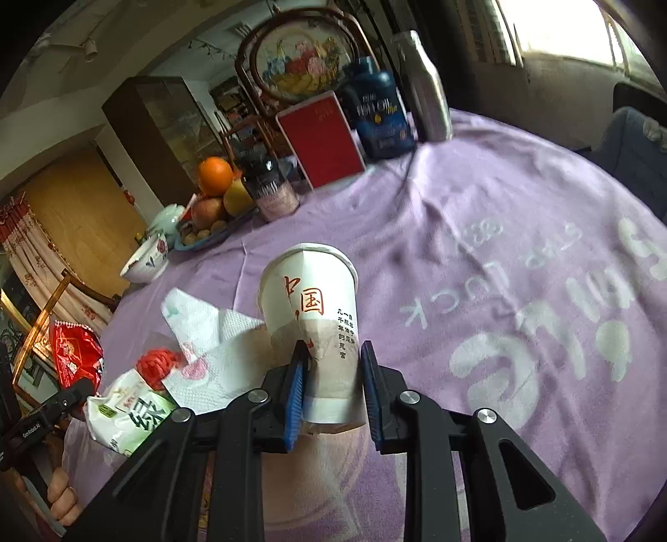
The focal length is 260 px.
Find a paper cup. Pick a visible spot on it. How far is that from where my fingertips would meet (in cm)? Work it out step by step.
Where the fingertips would meet: pixel (338, 354), depth: about 12.9 cm
Paper cup: pixel (309, 284), depth: about 12.2 cm
Ahead = object depth - fingertip depth = 12.2 - 12.9 = -0.7 cm
Right of the fingertips: about -1.4 cm
Down from the fingertips: about -3.6 cm
Total distance = sqrt(ahead^2 + right^2 + down^2) = sqrt((-0.7)^2 + (-1.4)^2 + (-3.6)^2) = 3.9 cm
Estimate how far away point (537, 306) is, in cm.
13.2
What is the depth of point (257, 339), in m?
0.15
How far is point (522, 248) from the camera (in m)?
0.17
